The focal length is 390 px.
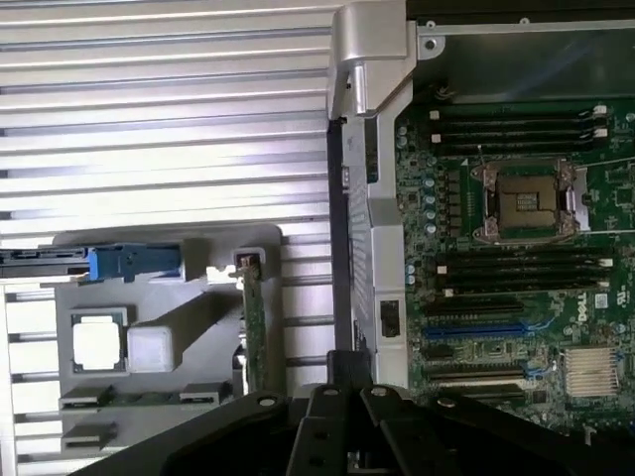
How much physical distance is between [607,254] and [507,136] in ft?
0.47

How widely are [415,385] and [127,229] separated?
31.1 centimetres

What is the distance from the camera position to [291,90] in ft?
1.22

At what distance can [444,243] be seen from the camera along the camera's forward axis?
0.36 meters

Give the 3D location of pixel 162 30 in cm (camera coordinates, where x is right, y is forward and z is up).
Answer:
(-14.9, 37.3, 20.5)

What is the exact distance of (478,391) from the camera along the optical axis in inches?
14.06

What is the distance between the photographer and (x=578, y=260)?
1.152ft

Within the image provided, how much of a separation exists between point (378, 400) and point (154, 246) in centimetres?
24.3

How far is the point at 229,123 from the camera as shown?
374 mm

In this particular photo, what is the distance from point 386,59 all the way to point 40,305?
38.5cm

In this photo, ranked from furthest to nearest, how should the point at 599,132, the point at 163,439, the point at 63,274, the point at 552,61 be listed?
the point at 599,132 > the point at 552,61 > the point at 63,274 > the point at 163,439

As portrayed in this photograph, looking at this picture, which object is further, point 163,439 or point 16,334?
point 16,334

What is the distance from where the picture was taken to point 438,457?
7.4 centimetres

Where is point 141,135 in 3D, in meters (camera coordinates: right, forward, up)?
(-0.170, 0.376, 0.104)

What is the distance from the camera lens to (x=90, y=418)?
0.37 meters

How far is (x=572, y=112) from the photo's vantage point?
13.79 inches

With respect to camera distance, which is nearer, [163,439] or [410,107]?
[163,439]

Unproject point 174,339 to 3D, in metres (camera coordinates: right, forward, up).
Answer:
(-0.087, 0.239, -0.060)

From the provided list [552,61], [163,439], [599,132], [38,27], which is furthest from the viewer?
[38,27]

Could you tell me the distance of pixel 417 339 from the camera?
35.9 cm

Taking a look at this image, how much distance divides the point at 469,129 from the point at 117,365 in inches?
15.40

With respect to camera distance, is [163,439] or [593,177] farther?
[593,177]

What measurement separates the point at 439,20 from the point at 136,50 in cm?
30.1
